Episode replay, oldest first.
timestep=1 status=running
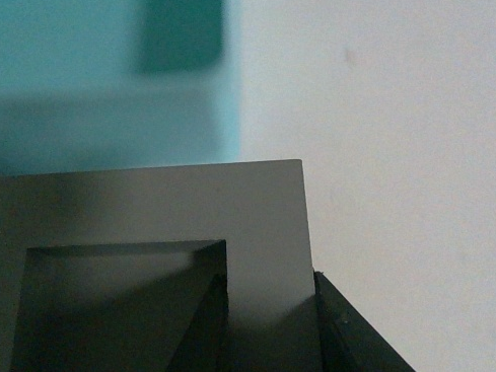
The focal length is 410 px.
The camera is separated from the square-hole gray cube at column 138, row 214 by 4.0 in.
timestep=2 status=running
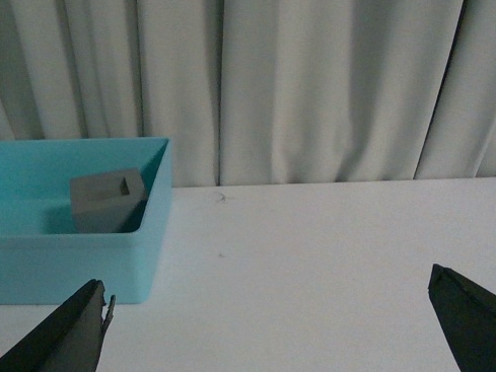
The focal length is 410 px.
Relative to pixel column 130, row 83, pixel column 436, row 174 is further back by 5.2 in.
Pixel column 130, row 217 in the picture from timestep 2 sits 18.5 in from the camera.
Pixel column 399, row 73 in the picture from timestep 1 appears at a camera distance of 10.3 in.
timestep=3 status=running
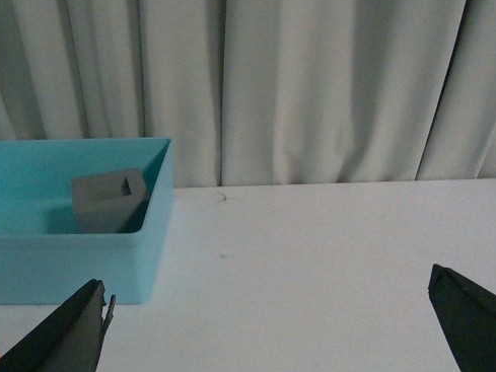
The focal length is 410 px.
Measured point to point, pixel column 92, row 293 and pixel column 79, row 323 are 0.4 in apart.
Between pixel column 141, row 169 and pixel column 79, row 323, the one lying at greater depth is pixel column 141, row 169.
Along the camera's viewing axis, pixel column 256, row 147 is 24.7 in out.
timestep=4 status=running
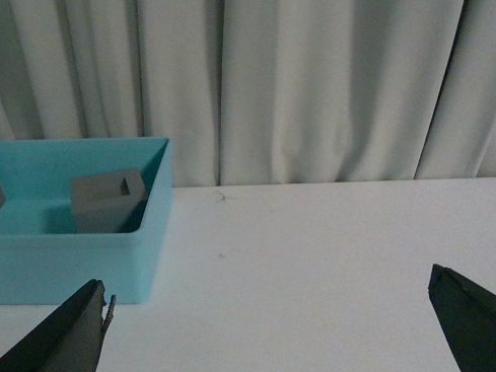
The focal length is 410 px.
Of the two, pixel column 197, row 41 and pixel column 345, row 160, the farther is pixel column 345, row 160.
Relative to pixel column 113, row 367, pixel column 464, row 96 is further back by 9.1 in.
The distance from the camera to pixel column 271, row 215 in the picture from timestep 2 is 23.4 in.
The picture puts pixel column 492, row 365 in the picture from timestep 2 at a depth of 3.3 in.
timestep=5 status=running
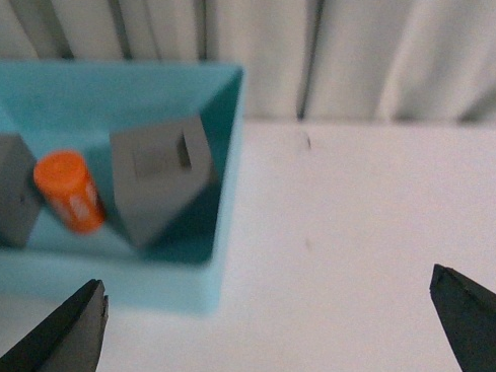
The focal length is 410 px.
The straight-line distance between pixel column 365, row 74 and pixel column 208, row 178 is 8.1 in.
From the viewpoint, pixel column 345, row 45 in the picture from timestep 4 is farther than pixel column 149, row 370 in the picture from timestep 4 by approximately 7.7 in.
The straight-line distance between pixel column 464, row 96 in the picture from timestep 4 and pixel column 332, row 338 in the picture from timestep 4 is 16.0 in.
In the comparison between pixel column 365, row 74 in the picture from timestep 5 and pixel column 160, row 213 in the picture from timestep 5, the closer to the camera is pixel column 160, row 213 in the picture from timestep 5.
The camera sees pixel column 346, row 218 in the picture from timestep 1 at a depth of 9.2 in.
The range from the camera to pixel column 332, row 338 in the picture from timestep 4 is 16.1 in.
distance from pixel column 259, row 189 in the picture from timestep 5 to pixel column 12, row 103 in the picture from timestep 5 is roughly 12.2 in
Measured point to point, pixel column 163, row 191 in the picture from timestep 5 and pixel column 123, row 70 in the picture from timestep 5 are 6.0 in apart.
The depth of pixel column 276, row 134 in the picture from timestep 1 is 10.0 in.
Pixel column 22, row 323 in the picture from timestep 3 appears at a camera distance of 16.1 in.
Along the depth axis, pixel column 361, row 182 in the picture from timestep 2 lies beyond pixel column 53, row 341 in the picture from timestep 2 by 24.1 in.
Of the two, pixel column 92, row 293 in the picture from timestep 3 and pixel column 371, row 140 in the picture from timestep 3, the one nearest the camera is pixel column 92, row 293 in the picture from timestep 3.
